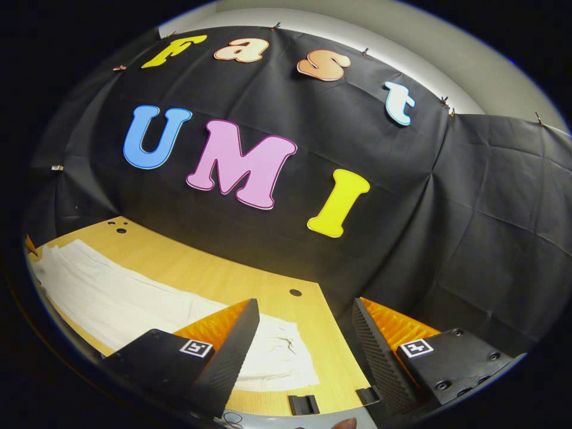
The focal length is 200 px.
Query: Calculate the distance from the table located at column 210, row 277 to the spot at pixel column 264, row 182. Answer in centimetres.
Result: approx 48.7 centimetres
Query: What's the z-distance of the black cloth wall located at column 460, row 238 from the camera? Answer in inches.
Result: 24.7 inches.
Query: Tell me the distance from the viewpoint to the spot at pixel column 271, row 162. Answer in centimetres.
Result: 74.3 centimetres or so.
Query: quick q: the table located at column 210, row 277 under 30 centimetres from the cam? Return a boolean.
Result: False
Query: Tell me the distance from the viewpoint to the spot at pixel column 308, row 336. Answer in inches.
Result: 19.5 inches.
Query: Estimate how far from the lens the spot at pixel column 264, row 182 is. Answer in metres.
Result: 0.762 metres or so.
